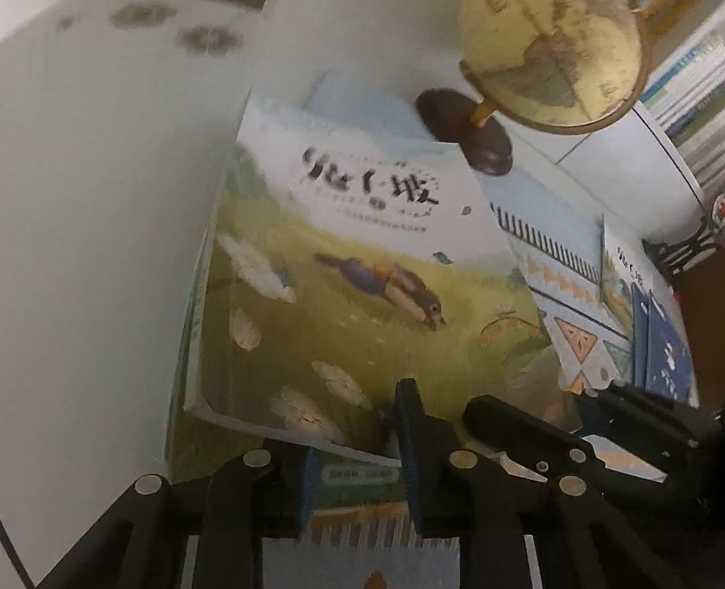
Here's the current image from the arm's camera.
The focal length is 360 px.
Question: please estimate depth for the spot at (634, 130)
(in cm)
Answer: The depth is 41 centimeters.

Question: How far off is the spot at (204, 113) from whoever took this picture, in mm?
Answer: The depth is 242 millimeters.

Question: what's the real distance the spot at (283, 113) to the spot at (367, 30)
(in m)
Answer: approx 0.30 meters

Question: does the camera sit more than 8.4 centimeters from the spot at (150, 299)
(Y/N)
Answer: Y

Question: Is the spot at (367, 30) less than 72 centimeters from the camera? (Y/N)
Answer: Y

